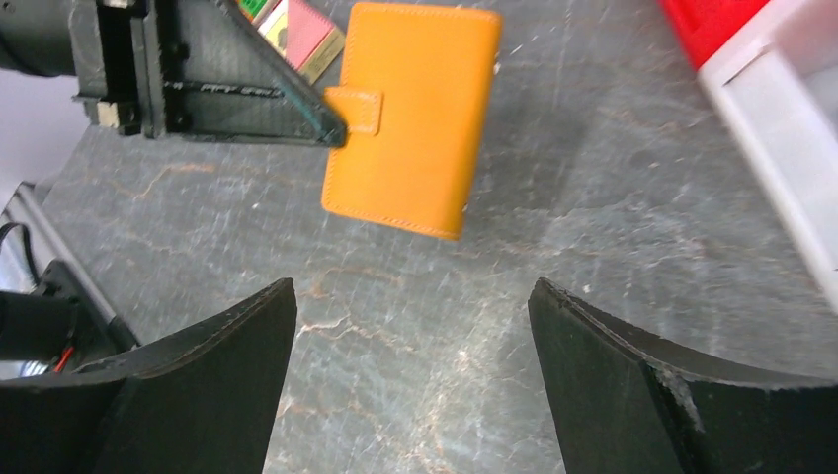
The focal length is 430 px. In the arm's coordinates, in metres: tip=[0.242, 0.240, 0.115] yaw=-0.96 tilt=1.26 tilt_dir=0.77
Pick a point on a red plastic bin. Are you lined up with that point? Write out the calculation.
Red plastic bin: at (708, 20)
Going straight down, the gripper lands at: (498, 324)
Offset right in the image: about 0.121 m
Offset up in the image: about 0.126 m
Image right, in the arm's axes = (cos(yaw), sin(yaw)) = (cos(-0.96), sin(-0.96)) = (0.574, -0.819)
Image up, in the arm's axes = (-sin(yaw), cos(yaw)) = (0.819, 0.574)
Move = offset right * image right + offset up * image up = 0.121 * (0.574, -0.819) + 0.126 * (0.819, 0.574) = (0.173, -0.027) m
New position = tip + move = (0.242, 0.240) + (0.173, -0.027) = (0.415, 0.213) m
Distance to move = sqrt(0.173^2 + (-0.027)^2) = 0.175 m
Lined up (within 0.02 m)? 0.175 >= 0.02, so no
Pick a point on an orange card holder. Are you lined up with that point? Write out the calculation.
Orange card holder: at (408, 99)
Going straight down, the gripper lands at: (498, 324)
Offset right in the image: about -0.010 m
Offset up in the image: about 0.095 m
Image right, in the arm's axes = (cos(yaw), sin(yaw)) = (cos(-0.96), sin(-0.96)) = (0.574, -0.819)
Image up, in the arm's axes = (-sin(yaw), cos(yaw)) = (0.819, 0.574)
Move = offset right * image right + offset up * image up = -0.010 * (0.574, -0.819) + 0.095 * (0.819, 0.574) = (0.072, 0.063) m
New position = tip + move = (0.242, 0.240) + (0.072, 0.063) = (0.314, 0.303) m
Distance to move = sqrt(0.072^2 + 0.063^2) = 0.096 m
Lined up (within 0.02 m)? 0.096 >= 0.02, so no
